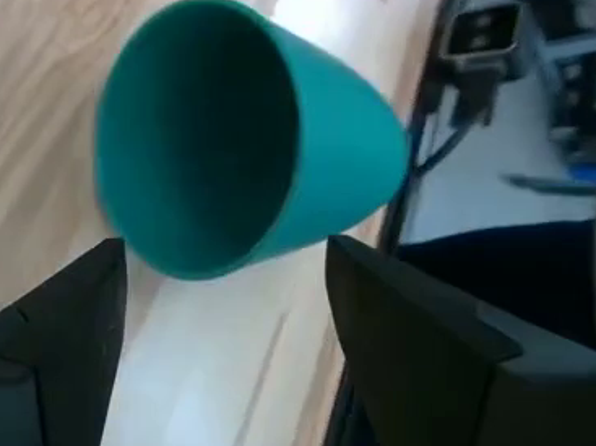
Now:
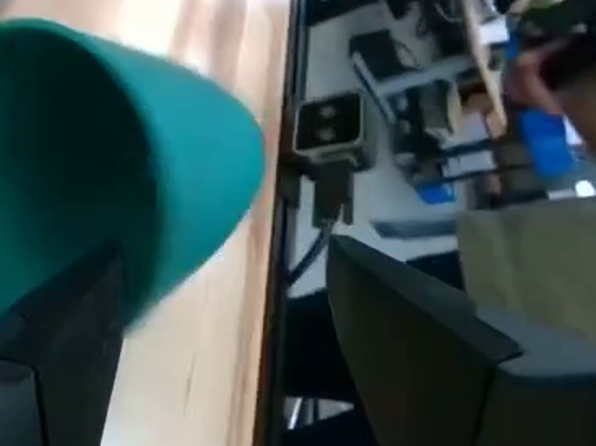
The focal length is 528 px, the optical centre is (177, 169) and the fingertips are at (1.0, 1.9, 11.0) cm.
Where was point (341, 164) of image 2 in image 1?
[489, 73]
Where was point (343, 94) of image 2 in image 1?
[502, 6]
